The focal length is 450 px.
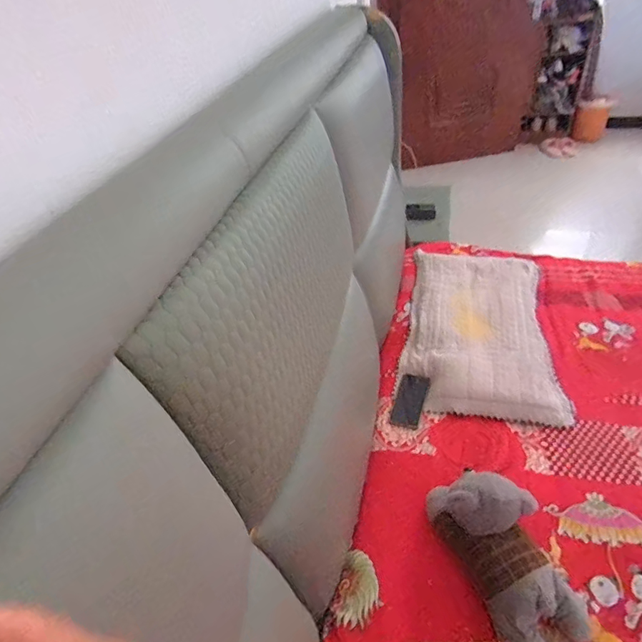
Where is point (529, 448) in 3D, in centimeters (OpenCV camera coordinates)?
(48.3, 29.6, 104.8)

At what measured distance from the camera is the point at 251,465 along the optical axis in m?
0.555

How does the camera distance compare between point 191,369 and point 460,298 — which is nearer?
point 191,369

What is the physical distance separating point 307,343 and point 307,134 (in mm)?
365

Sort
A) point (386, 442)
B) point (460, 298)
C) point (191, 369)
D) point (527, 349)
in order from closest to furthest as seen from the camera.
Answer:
point (191, 369) → point (386, 442) → point (527, 349) → point (460, 298)

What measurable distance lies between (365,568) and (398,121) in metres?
1.313

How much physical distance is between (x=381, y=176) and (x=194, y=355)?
3.653 feet

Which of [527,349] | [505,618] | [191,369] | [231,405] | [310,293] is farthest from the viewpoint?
[527,349]

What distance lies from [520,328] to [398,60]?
0.900 m

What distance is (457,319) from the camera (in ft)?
4.361

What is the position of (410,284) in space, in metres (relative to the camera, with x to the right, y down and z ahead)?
(0.293, -0.121, 1.484)

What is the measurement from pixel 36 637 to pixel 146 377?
9.26 inches

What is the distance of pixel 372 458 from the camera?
104.0 centimetres

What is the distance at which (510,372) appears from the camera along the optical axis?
115.2 cm

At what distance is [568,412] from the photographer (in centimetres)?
110.0

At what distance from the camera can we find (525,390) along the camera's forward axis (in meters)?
1.120

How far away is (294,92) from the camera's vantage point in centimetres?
74.3

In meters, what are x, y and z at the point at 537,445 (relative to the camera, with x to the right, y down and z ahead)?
(0.503, 0.289, 1.047)

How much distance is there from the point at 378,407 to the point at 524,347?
1.475ft

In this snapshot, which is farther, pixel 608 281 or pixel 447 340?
pixel 608 281

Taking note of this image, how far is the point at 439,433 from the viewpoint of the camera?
108.3 centimetres

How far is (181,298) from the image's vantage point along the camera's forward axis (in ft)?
1.452
